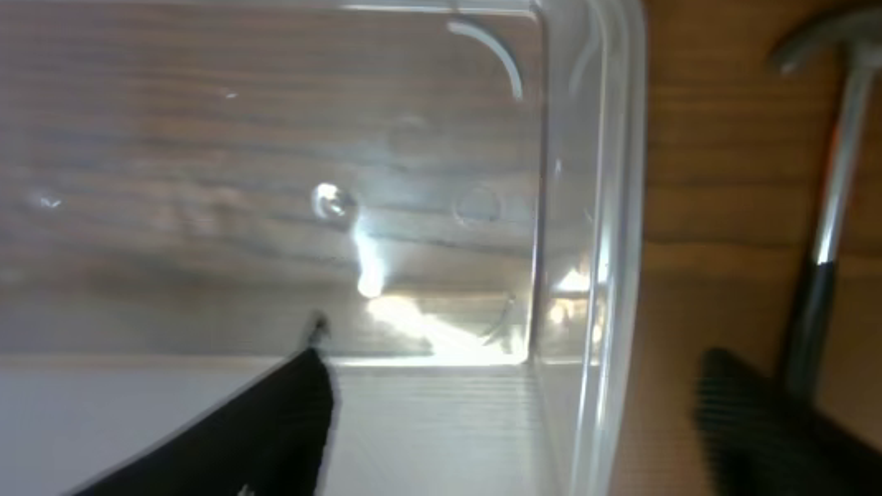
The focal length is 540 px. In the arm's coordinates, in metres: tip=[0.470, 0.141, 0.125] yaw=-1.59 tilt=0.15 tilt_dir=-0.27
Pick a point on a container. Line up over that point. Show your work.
Container: at (315, 114)
Where the gripper would land: (500, 189)
Gap right in the picture ≈ -0.074 m
Gap up in the picture ≈ 0.031 m
Picture right, in the arm's axes = (cos(yaw), sin(yaw)) = (cos(-1.59), sin(-1.59)) = (-0.019, -1.000)
Picture up, in the arm's axes = (-sin(yaw), cos(yaw)) = (1.000, -0.019)
Move = gap right · picture right + gap up · picture up = -0.074 · (-0.019, -1.000) + 0.031 · (1.000, -0.019) = (0.032, 0.073) m
New position = tip + move = (0.470, 0.141) + (0.032, 0.073) = (0.502, 0.214) m
Distance to move = √(0.032² + 0.073²) = 0.080 m
Lined up before the move (within 0.02 m)? 0.080 ≥ 0.02, so no
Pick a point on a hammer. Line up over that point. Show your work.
Hammer: at (881, 33)
Where the gripper would land: (500, 189)
Gap right in the picture ≈ 0.140 m
Gap up in the picture ≈ 0.064 m
Picture right, in the arm's axes = (cos(yaw), sin(yaw)) = (cos(-1.59), sin(-1.59)) = (-0.019, -1.000)
Picture up, in the arm's axes = (-sin(yaw), cos(yaw)) = (1.000, -0.019)
Move = gap right · picture right + gap up · picture up = 0.140 · (-0.019, -1.000) + 0.064 · (1.000, -0.019) = (0.061, -0.141) m
New position = tip + move = (0.470, 0.141) + (0.061, -0.141) = (0.531, 0.000) m
Distance to move = √(0.061² + (-0.141)²) = 0.154 m
Lined up before the move (within 0.02 m)? 0.154 ≥ 0.02, so no
